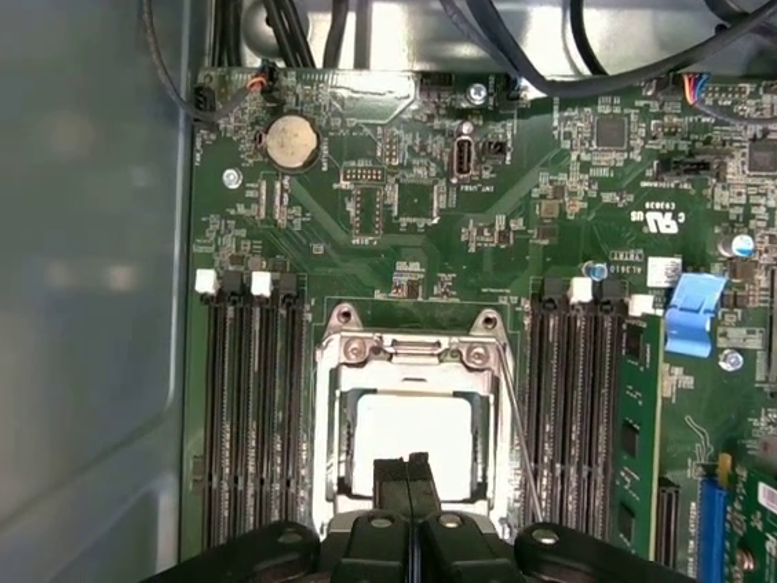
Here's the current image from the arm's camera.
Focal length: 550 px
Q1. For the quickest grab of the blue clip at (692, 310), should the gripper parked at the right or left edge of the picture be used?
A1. Right.

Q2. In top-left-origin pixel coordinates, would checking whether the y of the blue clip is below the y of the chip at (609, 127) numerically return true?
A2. No.

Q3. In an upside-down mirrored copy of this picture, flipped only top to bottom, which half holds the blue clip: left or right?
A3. Right.

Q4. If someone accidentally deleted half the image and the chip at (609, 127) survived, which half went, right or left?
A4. Left.

